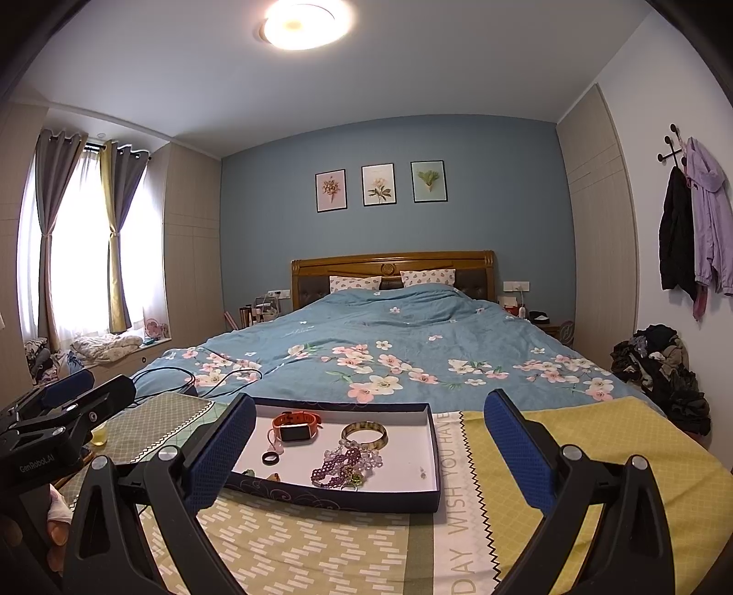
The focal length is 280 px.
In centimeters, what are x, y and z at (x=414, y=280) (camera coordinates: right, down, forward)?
(37.0, -29.0, 220.5)

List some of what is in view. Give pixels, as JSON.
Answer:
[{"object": "orange watch", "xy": [297, 424]}, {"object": "brown bangle", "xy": [363, 431]}, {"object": "dark blue tray", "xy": [431, 458]}, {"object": "black ring", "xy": [270, 458]}, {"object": "yellow cloth", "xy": [596, 449]}]

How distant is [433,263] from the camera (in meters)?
2.29

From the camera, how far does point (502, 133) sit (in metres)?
2.03

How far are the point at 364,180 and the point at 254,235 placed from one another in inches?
49.63

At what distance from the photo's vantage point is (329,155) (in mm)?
2406

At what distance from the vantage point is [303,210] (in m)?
2.54

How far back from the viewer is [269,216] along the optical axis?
8.618 ft

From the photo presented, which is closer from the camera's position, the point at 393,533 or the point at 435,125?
the point at 393,533

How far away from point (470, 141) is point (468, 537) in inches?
110.06

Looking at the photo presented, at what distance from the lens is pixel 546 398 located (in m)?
0.56

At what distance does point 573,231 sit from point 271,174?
305.7 cm

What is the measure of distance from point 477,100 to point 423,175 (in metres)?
0.92

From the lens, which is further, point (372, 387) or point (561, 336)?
point (561, 336)

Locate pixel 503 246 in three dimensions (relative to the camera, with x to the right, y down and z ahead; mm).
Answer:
(1190, -617, 2228)

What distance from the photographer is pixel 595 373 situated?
64.2cm

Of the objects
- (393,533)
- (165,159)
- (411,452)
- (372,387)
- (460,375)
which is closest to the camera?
(393,533)

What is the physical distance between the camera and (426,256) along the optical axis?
2312 millimetres
